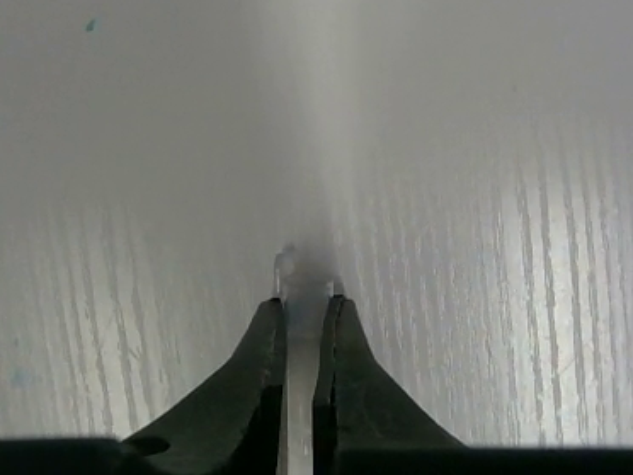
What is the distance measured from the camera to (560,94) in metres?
0.140

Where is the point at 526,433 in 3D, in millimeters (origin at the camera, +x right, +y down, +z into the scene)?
(49, 45, 155)

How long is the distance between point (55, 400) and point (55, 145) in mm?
59

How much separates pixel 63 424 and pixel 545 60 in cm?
13.5

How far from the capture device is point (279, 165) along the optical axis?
145mm

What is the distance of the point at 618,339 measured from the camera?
0.150m

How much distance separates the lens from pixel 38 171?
0.147 metres

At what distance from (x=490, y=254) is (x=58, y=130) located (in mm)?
97

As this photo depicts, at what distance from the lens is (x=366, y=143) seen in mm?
144

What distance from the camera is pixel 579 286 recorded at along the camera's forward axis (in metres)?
0.148

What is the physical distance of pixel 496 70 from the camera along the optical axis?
140 mm

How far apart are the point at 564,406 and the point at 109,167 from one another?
11.5 cm

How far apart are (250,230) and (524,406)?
0.244 feet

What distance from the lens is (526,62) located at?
0.139 metres

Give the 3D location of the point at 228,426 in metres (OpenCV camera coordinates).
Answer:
(-0.010, 0.022, 0.080)

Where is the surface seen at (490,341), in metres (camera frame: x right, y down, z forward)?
(0.039, 0.023, 0.151)

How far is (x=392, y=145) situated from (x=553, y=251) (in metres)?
0.043

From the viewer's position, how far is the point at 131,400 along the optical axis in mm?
156
